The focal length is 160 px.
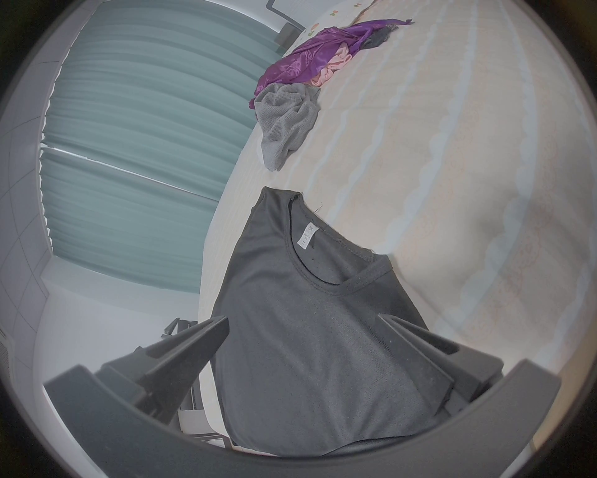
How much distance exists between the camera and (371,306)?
0.397ft

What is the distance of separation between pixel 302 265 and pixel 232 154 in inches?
59.32

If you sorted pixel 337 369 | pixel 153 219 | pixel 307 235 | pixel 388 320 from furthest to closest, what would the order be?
pixel 153 219 > pixel 307 235 > pixel 337 369 > pixel 388 320

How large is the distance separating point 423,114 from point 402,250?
0.478 feet

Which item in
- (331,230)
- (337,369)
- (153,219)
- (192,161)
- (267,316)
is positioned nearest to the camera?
(337,369)

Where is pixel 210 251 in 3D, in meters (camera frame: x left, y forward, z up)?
(0.561, 0.943, -0.080)

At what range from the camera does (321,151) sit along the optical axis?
0.788ft

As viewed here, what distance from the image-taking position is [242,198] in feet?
1.85

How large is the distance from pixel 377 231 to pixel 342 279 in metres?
0.06

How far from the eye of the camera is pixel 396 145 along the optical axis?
0.449ft

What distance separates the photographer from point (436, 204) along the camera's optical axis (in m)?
0.10

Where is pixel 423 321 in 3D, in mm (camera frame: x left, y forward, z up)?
(-90, 89, -59)

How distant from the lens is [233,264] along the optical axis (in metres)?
0.39

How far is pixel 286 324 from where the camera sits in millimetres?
198

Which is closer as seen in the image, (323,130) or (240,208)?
(323,130)

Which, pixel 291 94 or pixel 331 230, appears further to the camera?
pixel 291 94

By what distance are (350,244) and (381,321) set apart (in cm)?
8.7

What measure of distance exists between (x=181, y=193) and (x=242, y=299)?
1.57 m

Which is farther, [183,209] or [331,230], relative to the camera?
[183,209]

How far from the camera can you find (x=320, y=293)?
0.17 metres

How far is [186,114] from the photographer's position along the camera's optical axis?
0.95 metres

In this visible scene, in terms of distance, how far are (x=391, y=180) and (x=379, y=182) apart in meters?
0.01

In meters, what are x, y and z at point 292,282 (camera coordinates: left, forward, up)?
(0.008, 0.209, -0.058)
